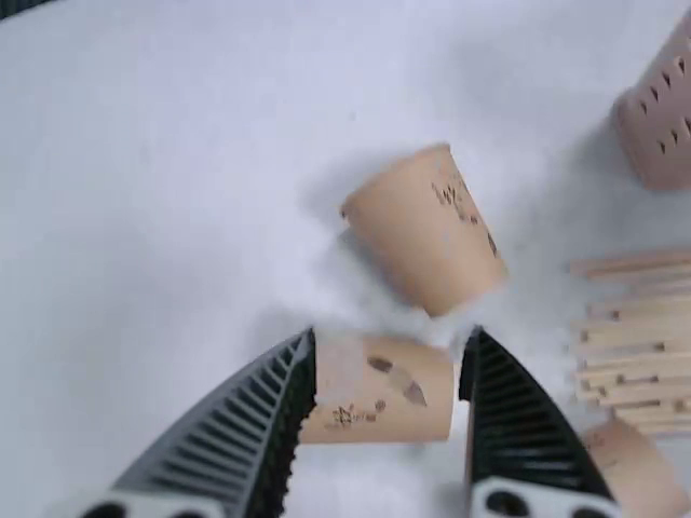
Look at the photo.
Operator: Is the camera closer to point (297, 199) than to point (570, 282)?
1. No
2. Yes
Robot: 1
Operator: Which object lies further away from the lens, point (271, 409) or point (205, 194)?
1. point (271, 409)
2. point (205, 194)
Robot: 2
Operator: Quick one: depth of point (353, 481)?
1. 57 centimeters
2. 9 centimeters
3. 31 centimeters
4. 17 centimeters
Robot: 3
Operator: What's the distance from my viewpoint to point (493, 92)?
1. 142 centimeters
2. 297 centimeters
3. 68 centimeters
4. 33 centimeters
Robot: 4
